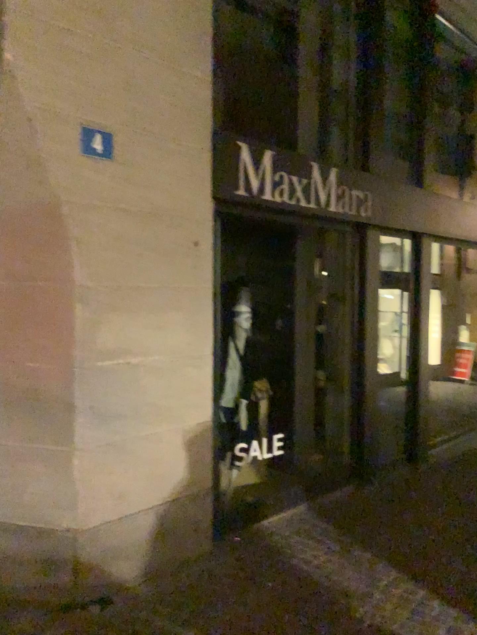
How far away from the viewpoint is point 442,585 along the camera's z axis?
3258 millimetres

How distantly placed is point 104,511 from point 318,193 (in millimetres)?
2890

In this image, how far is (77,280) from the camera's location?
284cm

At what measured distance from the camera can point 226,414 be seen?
4.57 meters

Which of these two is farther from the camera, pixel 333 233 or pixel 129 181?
pixel 333 233

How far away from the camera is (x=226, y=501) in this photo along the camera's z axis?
4.14 m

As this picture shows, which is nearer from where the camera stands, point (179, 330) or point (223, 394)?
point (179, 330)

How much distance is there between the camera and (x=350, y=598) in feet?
10.0

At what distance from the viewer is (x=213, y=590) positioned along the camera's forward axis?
120 inches

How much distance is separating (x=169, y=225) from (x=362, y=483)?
3174 mm

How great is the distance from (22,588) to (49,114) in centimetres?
255

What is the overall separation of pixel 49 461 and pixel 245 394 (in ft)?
7.55

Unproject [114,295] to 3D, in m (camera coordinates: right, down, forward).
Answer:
(-0.70, -0.09, 3.00)

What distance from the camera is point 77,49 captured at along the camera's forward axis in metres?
2.79

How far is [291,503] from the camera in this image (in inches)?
172

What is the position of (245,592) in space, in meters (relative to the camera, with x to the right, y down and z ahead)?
(0.05, 1.62, 3.05)

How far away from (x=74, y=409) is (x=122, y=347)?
43 cm

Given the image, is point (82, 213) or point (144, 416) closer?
point (82, 213)

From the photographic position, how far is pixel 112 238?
2.98 metres

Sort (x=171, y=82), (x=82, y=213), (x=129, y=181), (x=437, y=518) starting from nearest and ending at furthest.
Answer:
(x=82, y=213)
(x=129, y=181)
(x=171, y=82)
(x=437, y=518)

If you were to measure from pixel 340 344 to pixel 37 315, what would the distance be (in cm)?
296

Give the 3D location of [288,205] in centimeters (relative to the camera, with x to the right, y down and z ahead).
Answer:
(40, -82, 417)

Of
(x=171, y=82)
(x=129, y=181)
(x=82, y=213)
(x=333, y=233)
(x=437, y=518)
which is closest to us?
(x=82, y=213)
